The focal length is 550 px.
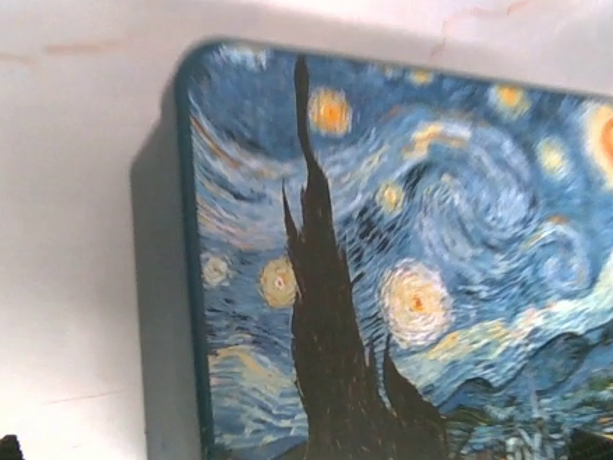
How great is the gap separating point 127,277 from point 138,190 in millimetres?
30

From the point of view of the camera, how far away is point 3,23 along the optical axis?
182mm

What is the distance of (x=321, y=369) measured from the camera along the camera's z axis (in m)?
0.130

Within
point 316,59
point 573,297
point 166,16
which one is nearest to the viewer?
point 316,59

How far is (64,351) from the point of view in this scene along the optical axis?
171 millimetres

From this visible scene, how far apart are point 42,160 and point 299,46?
11.6 centimetres

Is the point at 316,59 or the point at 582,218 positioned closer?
the point at 316,59

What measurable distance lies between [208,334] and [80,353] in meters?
0.077

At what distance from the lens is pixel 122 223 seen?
0.614 ft

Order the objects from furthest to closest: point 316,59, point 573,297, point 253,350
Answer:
point 573,297 > point 316,59 > point 253,350

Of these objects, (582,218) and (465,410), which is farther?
(582,218)

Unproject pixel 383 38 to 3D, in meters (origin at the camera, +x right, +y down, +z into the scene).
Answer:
(0.035, -0.088, 0.260)

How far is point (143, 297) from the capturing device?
0.182 meters

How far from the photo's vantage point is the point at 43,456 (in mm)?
162

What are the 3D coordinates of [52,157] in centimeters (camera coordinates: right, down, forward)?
(-8.5, -2.4, 18.1)

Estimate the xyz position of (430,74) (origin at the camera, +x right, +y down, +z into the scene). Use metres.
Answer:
(0.036, -0.045, 0.164)

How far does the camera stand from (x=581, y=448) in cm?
9.0

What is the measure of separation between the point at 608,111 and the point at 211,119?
15.1cm

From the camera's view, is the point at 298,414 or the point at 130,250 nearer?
the point at 298,414

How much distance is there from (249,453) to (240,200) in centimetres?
5.7

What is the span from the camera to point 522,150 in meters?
0.177

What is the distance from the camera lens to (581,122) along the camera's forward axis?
0.636ft

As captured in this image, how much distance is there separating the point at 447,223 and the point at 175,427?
92 millimetres
